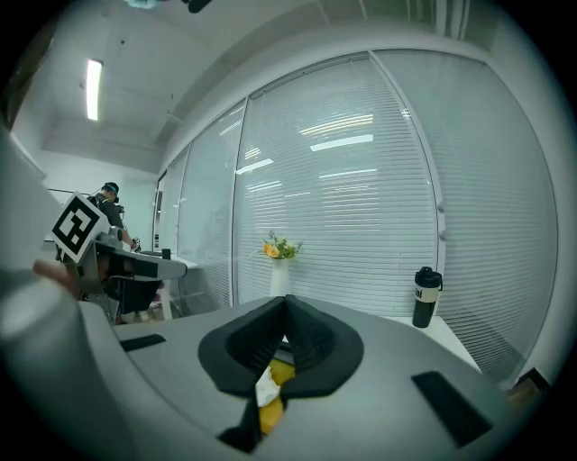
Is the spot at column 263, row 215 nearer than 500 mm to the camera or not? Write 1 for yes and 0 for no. 0
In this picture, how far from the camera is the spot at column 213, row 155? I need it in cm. 108.7 cm
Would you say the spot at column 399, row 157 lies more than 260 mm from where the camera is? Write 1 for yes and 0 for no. 1
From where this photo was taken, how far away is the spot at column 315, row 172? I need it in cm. 62.8 cm
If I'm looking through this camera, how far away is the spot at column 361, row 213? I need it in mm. 527 mm
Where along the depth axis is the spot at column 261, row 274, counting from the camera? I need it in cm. 75.2 cm
